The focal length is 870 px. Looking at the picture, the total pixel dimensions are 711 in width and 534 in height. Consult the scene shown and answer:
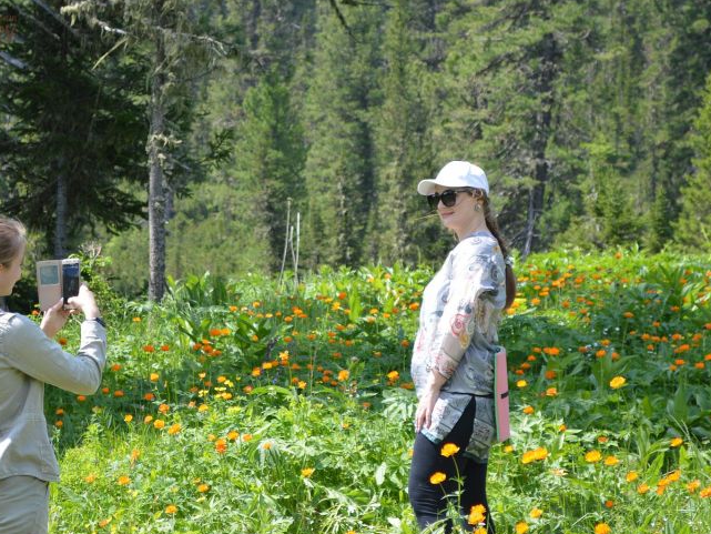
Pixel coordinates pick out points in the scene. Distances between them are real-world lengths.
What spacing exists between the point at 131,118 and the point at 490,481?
28.0 feet

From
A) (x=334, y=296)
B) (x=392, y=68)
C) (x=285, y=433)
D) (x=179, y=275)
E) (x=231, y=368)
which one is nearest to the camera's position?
(x=285, y=433)

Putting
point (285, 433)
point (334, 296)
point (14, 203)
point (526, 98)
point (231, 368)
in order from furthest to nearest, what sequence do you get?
point (526, 98)
point (14, 203)
point (334, 296)
point (231, 368)
point (285, 433)

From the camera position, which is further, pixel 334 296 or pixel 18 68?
pixel 18 68

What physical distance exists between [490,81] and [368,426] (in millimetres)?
29442

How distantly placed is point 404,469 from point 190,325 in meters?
2.93

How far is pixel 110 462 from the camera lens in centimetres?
446

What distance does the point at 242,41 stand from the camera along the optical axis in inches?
406

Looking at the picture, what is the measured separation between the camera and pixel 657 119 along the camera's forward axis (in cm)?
5214

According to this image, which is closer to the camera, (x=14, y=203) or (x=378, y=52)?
(x=14, y=203)

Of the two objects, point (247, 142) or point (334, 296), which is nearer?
point (334, 296)

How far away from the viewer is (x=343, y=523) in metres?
3.84

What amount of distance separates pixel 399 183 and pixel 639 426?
1677 inches

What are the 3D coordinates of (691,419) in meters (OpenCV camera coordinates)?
(1.81, 0.82, 4.77)

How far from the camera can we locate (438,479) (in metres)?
3.13

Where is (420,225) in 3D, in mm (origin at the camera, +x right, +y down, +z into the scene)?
(3328, -2094, 44716)

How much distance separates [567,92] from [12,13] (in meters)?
26.1

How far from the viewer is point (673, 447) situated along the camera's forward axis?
464cm

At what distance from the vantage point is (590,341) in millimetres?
6216

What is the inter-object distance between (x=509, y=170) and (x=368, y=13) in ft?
90.0

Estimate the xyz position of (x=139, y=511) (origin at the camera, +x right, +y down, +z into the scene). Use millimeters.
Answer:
(-964, 1087, 3823)

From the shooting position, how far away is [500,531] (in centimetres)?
367

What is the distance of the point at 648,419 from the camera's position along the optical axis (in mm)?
4678
